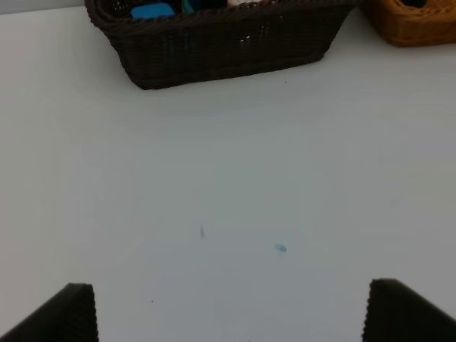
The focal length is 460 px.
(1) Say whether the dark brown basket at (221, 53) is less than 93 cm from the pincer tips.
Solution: Yep.
